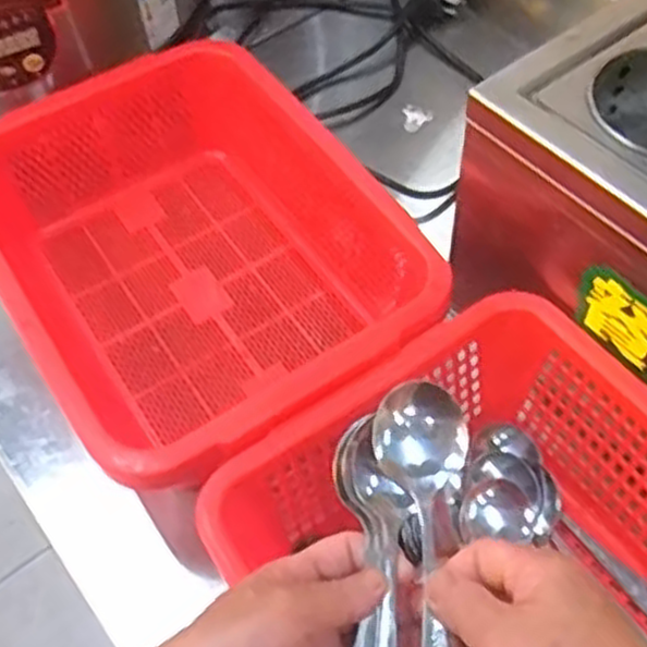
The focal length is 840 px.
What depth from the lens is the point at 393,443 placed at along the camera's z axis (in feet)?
1.307

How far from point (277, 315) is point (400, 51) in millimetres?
353

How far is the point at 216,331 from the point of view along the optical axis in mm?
641

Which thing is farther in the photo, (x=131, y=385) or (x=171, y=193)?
(x=171, y=193)

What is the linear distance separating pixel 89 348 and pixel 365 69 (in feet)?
1.378

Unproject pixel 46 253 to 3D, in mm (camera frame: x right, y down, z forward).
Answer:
(-220, -56, 664)

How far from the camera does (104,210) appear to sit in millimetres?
706

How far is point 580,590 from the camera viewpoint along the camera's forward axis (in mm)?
347

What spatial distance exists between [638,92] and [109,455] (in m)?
0.397

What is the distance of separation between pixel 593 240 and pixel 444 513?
203 mm

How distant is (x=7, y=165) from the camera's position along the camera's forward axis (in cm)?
65.5

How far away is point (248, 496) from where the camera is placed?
499 millimetres

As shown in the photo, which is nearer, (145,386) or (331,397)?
(331,397)

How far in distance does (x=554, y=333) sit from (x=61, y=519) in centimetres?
36.9

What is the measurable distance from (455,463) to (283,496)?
0.484 ft

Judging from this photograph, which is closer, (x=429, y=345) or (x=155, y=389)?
(x=429, y=345)

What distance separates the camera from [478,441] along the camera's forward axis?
0.564 meters

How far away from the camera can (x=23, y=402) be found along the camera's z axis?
0.638m

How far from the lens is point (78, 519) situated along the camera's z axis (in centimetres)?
61.2

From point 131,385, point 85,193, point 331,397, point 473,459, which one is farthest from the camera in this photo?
point 85,193

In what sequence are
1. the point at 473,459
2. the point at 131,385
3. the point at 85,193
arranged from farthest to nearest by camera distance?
the point at 85,193
the point at 131,385
the point at 473,459

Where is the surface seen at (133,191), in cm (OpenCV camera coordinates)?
(-16.2, -11.3, 71.0)

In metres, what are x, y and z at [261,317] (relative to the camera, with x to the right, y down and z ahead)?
(-0.048, -0.005, 0.649)
